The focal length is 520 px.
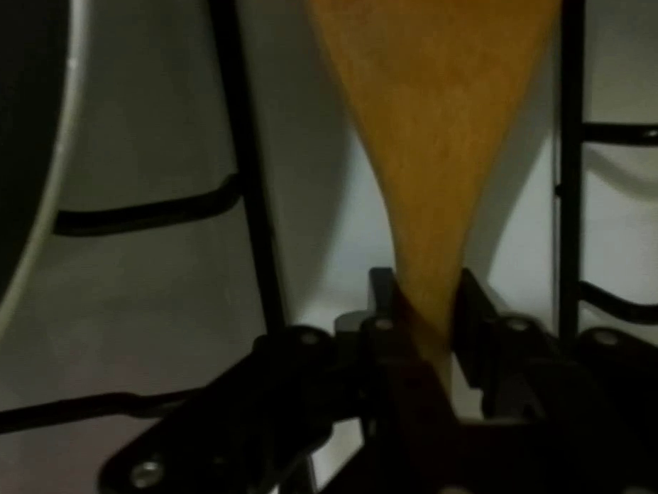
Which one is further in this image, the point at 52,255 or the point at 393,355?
the point at 52,255

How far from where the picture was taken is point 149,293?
17.2 cm

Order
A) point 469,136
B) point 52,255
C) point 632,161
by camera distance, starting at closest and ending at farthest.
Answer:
point 469,136 → point 52,255 → point 632,161

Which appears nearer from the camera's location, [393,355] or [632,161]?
[393,355]

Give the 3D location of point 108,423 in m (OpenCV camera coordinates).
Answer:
(-0.079, 0.063, 0.186)

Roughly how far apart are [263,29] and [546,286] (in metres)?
0.13

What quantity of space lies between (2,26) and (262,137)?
7.2 cm

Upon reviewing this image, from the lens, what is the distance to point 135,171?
0.16m

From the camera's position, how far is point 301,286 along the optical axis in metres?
0.18

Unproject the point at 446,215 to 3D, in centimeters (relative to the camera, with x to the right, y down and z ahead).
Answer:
(3.2, -0.8, 14.2)

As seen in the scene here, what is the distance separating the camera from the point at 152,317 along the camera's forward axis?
17.5 centimetres

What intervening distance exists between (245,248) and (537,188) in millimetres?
102

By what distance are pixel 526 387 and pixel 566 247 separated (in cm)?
10.3

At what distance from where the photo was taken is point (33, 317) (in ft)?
0.55

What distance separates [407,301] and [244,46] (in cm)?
8.9

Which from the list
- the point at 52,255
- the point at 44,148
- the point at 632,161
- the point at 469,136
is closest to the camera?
the point at 44,148

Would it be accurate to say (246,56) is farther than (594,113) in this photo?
No

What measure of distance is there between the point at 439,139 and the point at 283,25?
5.9 centimetres

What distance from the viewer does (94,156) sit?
0.16 metres

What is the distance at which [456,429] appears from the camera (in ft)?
0.28

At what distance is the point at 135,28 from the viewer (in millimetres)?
148

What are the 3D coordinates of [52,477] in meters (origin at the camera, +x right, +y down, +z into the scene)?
(-0.103, 0.085, 0.192)

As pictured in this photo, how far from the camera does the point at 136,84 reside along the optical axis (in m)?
0.15
